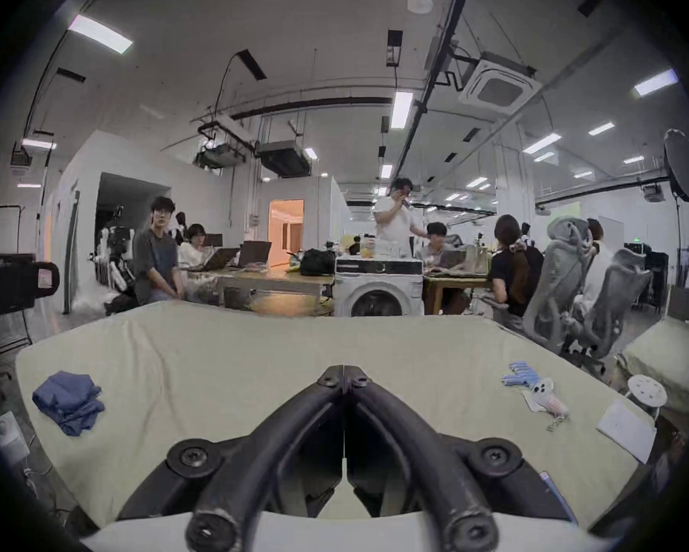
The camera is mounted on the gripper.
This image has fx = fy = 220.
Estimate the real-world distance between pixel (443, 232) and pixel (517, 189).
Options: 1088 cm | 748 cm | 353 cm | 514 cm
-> 514 cm
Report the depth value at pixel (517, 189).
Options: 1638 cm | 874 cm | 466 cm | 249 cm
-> 466 cm
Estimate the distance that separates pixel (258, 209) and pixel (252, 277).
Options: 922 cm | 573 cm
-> 573 cm
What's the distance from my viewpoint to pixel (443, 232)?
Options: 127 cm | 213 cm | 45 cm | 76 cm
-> 213 cm
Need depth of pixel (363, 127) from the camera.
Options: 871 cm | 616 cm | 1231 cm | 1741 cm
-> 616 cm
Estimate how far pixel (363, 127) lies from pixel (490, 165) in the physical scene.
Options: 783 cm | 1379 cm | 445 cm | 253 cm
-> 445 cm
